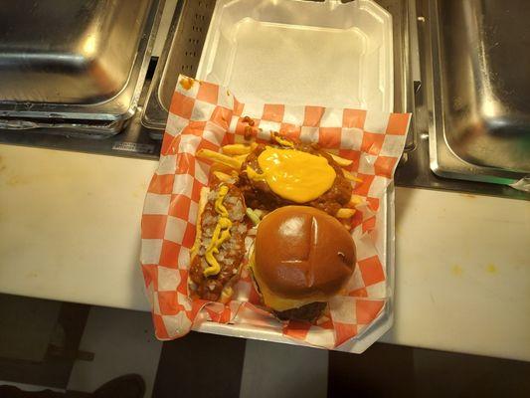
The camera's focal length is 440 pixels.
**Question:** Depth of the cheeseburger from the viewer? Answer in cm. Answer in JSON.
**Answer:** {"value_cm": 43.0}

**Question:** What depth does the camera see the checkered deli liner at? Answer in cm. Answer in JSON.
**Answer:** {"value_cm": 51.4}

**Question:** Is the distance from the camera to the spot at (x=316, y=56) greater than the distance to the french fry @ (x=219, y=158)? Answer in JSON.
**Answer:** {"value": true}

**Question:** the camera and the spot at (x=74, y=166) less than 100 cm apart? Answer in JSON.
**Answer:** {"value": true}

**Question:** The french fry @ (x=219, y=158) is how far from the cheeseburger @ (x=301, y=261)? Answer in cm. Answer in JSON.
**Answer:** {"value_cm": 16.6}

**Question:** What distance separates the spot at (x=471, y=265) from the camera? Answer in cm. Answer in JSON.
**Answer:** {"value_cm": 53.4}

**Question:** how far away is the spot at (x=91, y=145) from the camera in this shot
Answer in cm. Answer in JSON.
**Answer:** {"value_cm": 59.4}

